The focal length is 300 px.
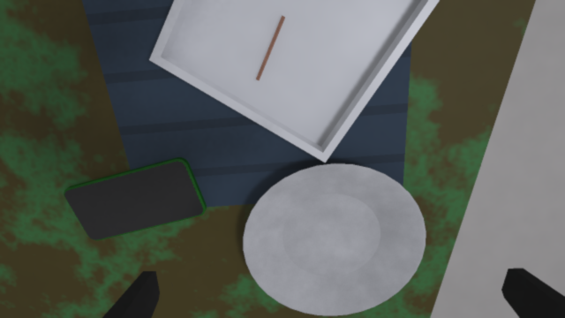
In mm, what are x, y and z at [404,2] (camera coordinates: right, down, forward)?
(103, -131, 252)

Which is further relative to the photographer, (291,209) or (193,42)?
(291,209)

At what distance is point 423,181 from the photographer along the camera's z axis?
314 mm

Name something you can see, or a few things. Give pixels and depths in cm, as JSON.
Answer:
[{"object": "phone", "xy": [137, 199], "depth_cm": 31.7}, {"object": "plate", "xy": [334, 239], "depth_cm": 33.5}, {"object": "tray", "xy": [301, 64], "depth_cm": 27.1}]

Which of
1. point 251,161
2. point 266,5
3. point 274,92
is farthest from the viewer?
point 251,161

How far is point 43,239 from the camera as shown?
34.9 centimetres

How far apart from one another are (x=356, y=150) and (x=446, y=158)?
3.64 inches

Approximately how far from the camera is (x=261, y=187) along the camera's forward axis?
0.319 metres

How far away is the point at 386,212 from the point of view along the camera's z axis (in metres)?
0.317

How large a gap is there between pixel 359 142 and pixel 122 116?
0.772 feet

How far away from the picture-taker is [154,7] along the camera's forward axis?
10.22 inches

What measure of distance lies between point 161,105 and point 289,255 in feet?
0.693

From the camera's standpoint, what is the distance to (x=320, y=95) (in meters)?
0.281

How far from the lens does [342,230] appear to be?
1.087ft

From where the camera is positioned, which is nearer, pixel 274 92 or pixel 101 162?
pixel 274 92

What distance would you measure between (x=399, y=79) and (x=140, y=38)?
237 mm

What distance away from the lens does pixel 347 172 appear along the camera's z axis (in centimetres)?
29.1

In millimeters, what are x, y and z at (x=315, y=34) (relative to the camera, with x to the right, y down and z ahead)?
(29, -109, 262)
